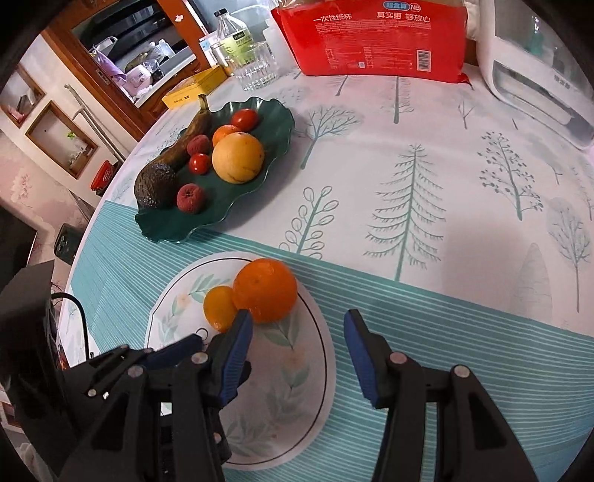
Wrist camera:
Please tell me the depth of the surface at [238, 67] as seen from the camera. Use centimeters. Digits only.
30.1

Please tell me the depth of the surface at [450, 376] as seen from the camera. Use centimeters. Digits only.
6.4

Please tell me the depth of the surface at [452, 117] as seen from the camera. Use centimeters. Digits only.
19.1

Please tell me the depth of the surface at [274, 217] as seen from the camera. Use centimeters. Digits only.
20.4

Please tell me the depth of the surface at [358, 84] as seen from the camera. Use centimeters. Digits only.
26.0

